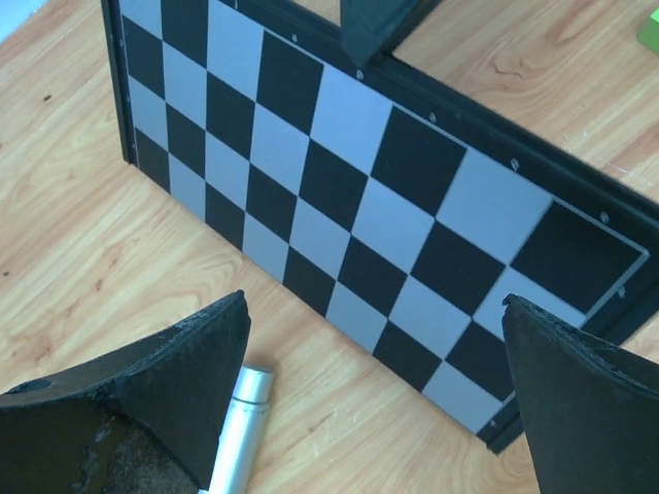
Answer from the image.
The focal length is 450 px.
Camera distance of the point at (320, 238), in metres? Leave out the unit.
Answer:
0.242
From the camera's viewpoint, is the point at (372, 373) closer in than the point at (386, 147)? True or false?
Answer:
false
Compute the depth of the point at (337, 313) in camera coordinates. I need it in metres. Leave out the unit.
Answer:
0.265
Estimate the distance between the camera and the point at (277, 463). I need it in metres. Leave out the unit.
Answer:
0.298
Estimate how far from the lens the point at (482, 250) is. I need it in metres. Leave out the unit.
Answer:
0.175
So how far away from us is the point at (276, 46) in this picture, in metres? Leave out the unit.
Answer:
0.201
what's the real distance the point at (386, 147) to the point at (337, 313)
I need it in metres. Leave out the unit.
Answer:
0.116
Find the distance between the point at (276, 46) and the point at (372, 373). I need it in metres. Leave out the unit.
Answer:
0.198
